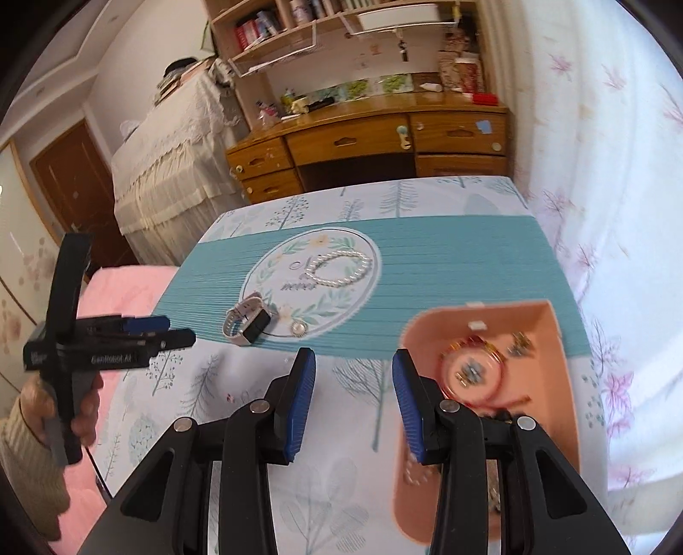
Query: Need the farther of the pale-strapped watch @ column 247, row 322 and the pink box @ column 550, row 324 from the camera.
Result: The pale-strapped watch.
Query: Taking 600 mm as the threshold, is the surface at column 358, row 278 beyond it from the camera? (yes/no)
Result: No.
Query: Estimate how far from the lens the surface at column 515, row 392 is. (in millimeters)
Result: ~180 mm.
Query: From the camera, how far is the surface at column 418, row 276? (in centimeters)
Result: ~29.7 cm.
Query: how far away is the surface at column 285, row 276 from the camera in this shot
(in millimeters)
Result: ~357 mm.
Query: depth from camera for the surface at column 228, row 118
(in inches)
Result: ~40.4 in.
